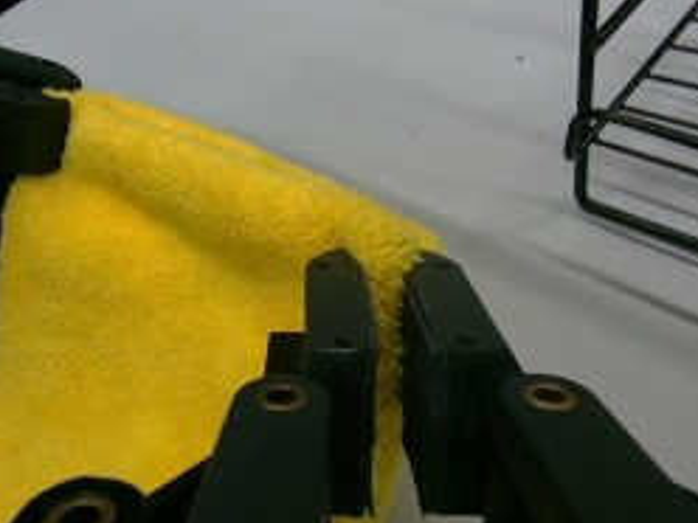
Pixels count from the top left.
Compute the depth of the point at (696, 234) in camera coordinates. Report lengths in millimeters.

~207 millimetres

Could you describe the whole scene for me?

A black two-fingered gripper is pinching the corner of a fluffy yellow towel above a plain pale grey surface. Another dark gripper-like part touches the towel at the left edge, and part of a black wire rack shows at the top right.

hey which is further back, the point at (347, 15) or the point at (9, 352)

The point at (347, 15)

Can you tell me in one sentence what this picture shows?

A black robotic gripper holds the edge of a soft yellow cloth over a light grey surface, with a black wire rack nearby.

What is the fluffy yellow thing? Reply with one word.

Towel

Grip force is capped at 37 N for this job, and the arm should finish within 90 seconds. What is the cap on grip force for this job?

37 N

Estimate the distance between the camera and the towel at (153, 302). Report lengths in millimeters.

~158 millimetres

